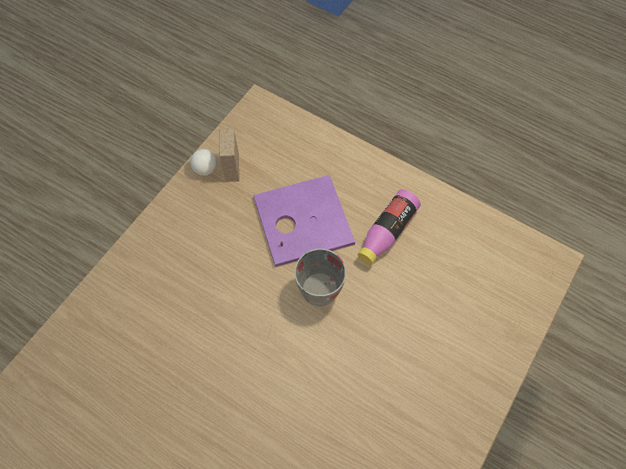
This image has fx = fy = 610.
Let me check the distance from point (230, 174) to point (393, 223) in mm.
Approx. 308 mm.
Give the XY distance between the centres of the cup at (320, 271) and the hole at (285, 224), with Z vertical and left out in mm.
Approx. 134 mm.
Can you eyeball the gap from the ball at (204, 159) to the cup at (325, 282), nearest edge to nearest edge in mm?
Approx. 260 mm.
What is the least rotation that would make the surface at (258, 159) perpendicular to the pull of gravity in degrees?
Approx. 0 deg.
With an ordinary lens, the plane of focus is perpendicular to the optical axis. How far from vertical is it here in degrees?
Approx. 63 deg.
